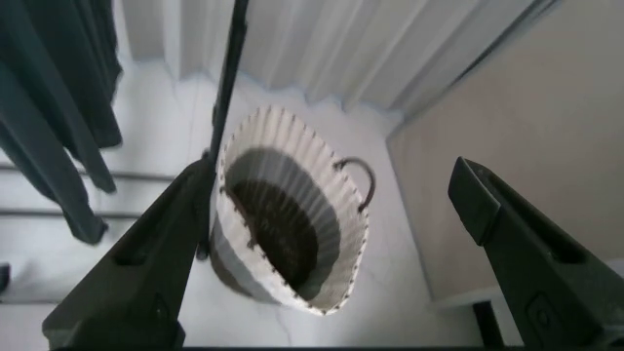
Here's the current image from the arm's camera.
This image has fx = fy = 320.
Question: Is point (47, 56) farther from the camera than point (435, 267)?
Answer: No

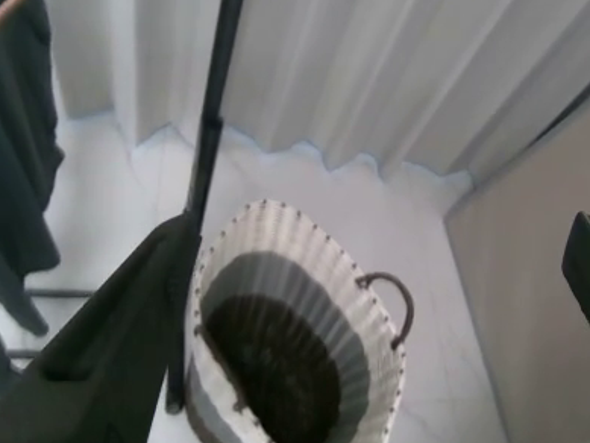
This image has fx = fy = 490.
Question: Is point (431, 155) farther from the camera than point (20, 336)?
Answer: Yes

